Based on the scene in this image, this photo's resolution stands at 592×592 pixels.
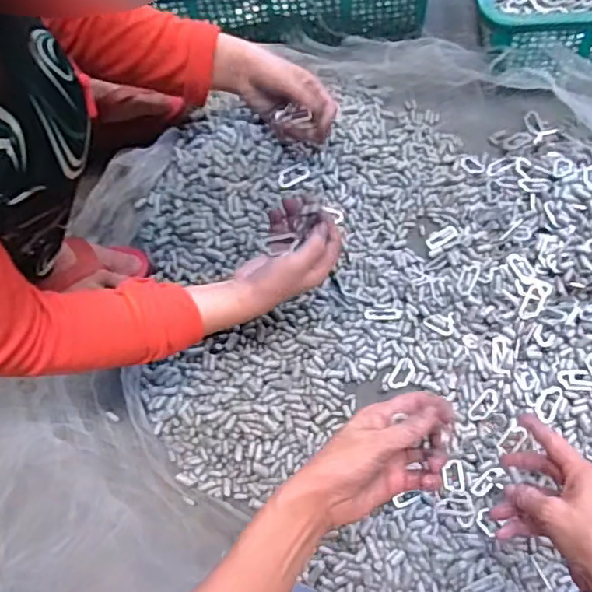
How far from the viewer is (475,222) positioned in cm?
68.0

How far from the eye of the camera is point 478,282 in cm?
62.6

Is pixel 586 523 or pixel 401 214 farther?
pixel 401 214

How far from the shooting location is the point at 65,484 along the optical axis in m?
0.576

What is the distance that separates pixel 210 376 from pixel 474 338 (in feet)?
0.959

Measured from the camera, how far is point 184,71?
2.238 ft

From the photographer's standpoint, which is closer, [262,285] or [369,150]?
[262,285]

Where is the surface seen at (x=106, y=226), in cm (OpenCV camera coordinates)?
(-23.0, -8.0, 78.3)

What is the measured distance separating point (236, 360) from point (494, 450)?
295mm

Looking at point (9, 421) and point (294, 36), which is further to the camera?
point (294, 36)

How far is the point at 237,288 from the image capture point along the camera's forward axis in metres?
0.566

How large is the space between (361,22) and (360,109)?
133 mm

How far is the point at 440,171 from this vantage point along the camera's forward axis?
73.1 cm

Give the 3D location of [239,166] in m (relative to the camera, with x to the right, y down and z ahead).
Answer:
(-0.057, -0.146, 0.707)

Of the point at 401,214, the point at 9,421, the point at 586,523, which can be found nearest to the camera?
the point at 586,523

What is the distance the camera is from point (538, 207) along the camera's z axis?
632 millimetres

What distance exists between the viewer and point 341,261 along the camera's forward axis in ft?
2.236

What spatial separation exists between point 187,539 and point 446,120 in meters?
0.608

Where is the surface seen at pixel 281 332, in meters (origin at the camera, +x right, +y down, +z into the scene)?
(-0.011, 0.045, 0.652)

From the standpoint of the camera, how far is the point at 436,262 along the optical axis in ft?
2.221

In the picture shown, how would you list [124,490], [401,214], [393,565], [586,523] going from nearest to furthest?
[586,523] → [393,565] → [124,490] → [401,214]

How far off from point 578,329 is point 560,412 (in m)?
0.092

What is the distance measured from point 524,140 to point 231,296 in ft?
1.467
